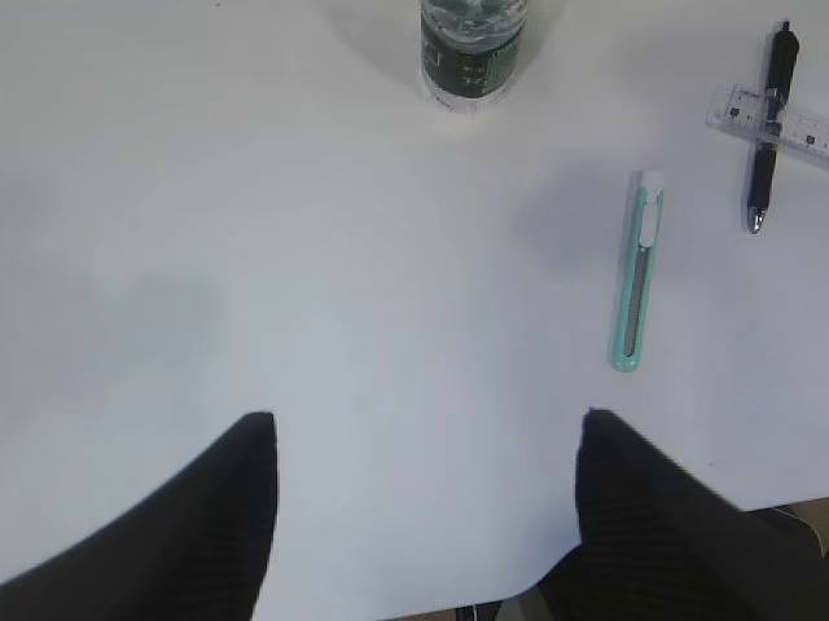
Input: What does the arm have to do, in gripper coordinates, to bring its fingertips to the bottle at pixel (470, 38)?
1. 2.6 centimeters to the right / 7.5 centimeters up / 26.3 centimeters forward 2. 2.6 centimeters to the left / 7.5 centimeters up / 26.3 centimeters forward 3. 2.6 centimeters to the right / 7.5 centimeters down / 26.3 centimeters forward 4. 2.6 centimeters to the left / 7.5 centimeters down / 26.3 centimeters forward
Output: 1
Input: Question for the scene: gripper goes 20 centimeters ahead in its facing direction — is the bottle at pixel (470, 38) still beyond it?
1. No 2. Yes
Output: 2
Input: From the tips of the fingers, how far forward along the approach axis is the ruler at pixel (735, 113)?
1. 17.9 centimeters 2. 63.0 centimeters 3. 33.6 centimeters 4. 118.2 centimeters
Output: 3
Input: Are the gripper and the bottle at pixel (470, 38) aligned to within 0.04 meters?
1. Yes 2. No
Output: 2
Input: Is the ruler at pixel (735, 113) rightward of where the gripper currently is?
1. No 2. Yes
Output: 2
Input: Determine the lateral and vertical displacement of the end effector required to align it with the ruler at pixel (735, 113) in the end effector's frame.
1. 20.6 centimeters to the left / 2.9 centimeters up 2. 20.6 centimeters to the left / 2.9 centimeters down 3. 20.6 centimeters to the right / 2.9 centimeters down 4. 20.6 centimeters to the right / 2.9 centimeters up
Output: 4
